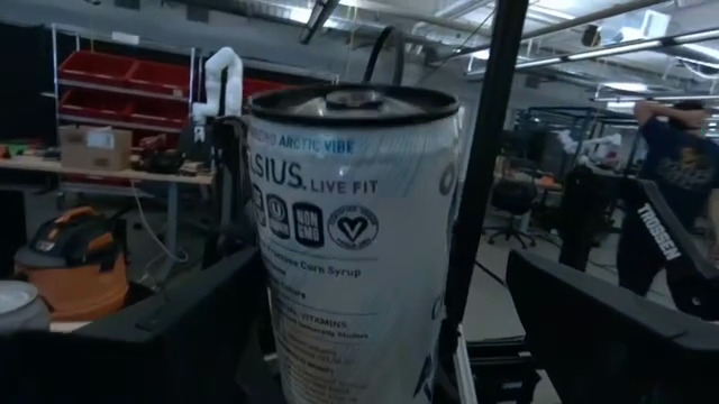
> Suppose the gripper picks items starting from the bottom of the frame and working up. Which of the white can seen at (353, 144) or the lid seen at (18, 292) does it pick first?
the lid
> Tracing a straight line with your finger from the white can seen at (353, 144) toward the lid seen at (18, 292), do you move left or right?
left
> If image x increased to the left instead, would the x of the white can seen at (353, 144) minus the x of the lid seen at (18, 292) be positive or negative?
negative
